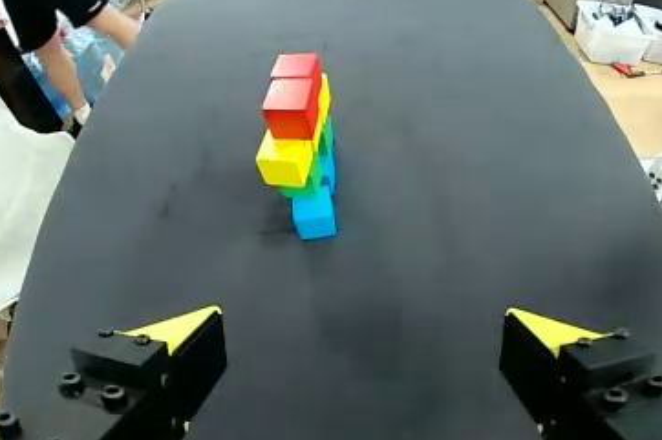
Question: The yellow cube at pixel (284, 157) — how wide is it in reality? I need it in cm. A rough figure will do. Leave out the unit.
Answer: 4

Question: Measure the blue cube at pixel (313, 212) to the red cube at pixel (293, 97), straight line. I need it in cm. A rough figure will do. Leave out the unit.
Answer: 9

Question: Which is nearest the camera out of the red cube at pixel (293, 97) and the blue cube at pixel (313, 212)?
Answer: red cube

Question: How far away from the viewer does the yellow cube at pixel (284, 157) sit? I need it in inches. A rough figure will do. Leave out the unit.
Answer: 10

